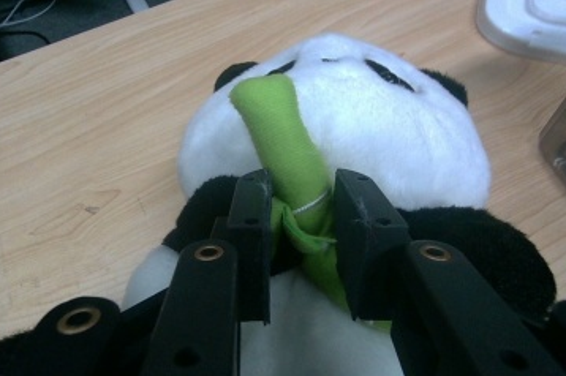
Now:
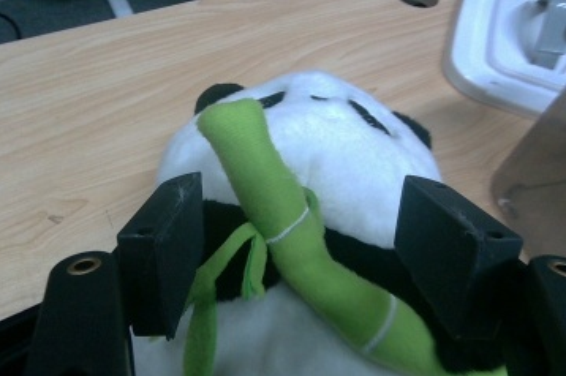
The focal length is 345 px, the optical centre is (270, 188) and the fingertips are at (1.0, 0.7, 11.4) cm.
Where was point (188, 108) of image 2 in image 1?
[211, 92]
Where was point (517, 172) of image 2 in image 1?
out of view
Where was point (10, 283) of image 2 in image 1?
[55, 273]
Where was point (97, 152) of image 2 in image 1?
[125, 143]
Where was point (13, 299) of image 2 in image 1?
[58, 287]
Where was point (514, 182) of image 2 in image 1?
out of view
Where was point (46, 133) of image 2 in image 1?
[78, 130]
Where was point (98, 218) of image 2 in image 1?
[131, 207]
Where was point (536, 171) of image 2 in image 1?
out of view
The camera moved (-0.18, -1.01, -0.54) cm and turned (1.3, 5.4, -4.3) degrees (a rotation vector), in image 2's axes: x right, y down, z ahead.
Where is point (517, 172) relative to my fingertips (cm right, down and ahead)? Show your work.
Same point in image 1: out of view, so can't triangulate
Estimated depth ≈ 22.3 cm
Right of the camera ≈ 16.2 cm
Down from the camera ≈ -1.0 cm
From the fingertips = (right, down, depth) - fingertips = (16.2, -1.0, 22.3) - (1.0, 0.7, 11.4) = (15.2, -1.7, 10.9) cm
Between the fingers? no
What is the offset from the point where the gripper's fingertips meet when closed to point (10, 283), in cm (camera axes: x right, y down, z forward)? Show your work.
Same point in image 1: (55, 273)
Lens distortion: small, but the point shifts too little to triangulate reliably
Estimated depth ≈ 19.9 cm
Right of the camera ≈ -15.2 cm
Down from the camera ≈ 5.6 cm
From the fingertips = (right, down, depth) - fingertips = (-15.2, 5.6, 19.9) - (1.0, 0.7, 11.4) = (-16.2, 4.9, 8.5) cm
Between the fingers? no
